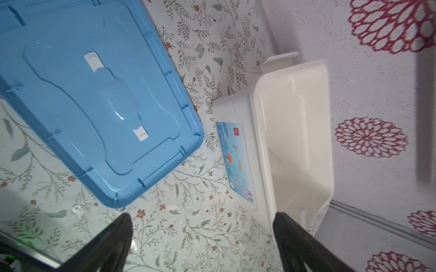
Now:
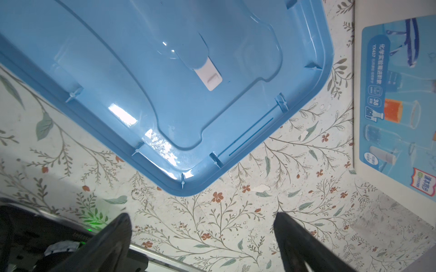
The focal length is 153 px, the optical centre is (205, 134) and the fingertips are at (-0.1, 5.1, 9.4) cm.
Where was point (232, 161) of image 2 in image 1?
[152, 184]
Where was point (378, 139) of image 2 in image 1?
[231, 173]
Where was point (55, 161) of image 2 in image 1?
[17, 178]
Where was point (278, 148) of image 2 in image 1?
[183, 178]
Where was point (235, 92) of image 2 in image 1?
[155, 143]
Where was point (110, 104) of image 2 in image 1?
[76, 143]
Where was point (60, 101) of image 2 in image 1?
[44, 138]
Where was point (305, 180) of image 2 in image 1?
[202, 202]
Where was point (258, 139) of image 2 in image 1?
[169, 170]
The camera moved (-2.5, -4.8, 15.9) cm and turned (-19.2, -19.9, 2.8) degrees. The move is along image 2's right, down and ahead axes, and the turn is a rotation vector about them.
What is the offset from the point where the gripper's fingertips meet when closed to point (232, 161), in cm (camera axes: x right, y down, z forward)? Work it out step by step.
In image 1: (152, 184)
Lens distortion: small, but non-square pixels can throw off triangulation
Estimated depth ≈ 19.8 cm
Right of the camera ≈ 3.5 cm
Down from the camera ≈ 3.3 cm
Offset = (right, down, depth) - fingertips = (3.5, 3.3, 19.8) - (-0.1, 5.1, 9.4) = (3.6, -1.8, 10.4) cm
Would closing now pinch that exact spot? no
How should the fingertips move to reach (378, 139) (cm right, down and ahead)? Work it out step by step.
In image 1: (231, 173)
Lens distortion: small
Corrected for the turn = (231, 173) rotated by (19.2, 19.9, -2.8) degrees = (291, 119)
Disparity in x = 291 - 378 = -87 px
Pixels from centre = 291 - 205 = 86 px
Depth = (focal length · move right - pixels from centre · move ahead) / disparity = (153 · (-2.5) - 86 · 15.9) / (-87) = (-382.5 - 1367.4) / (-87) = -1749.9 / (-87) = 20.1 cm
Right of the camera ≈ 22.9 cm
Down from the camera ≈ 0.7 cm
Offset = (right, down, depth) - fingertips = (22.9, 0.7, 20.1) - (-0.1, 5.1, 9.4) = (23.0, -4.4, 10.7) cm
Would closing now pinch that exact spot? no
